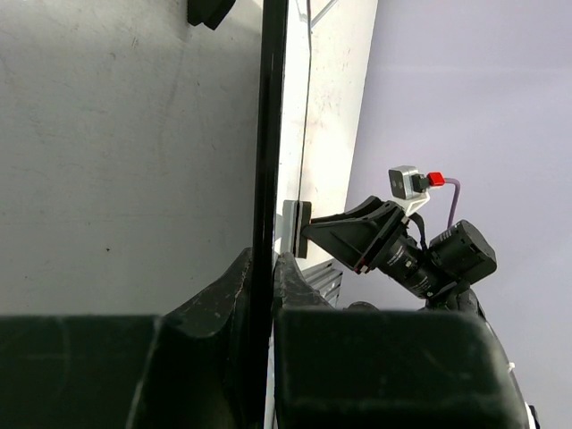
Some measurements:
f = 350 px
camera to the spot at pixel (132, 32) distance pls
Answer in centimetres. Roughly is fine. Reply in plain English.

About 21cm.

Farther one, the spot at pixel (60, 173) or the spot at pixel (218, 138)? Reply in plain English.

The spot at pixel (218, 138) sits farther back.

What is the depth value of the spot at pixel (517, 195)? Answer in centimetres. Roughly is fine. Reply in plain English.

Close to 73cm.

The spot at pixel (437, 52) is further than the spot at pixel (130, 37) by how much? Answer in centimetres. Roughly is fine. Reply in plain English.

57cm behind.

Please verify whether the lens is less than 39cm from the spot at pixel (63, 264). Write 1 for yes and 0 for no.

1

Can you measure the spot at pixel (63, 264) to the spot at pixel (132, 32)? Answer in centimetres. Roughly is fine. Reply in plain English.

~14cm

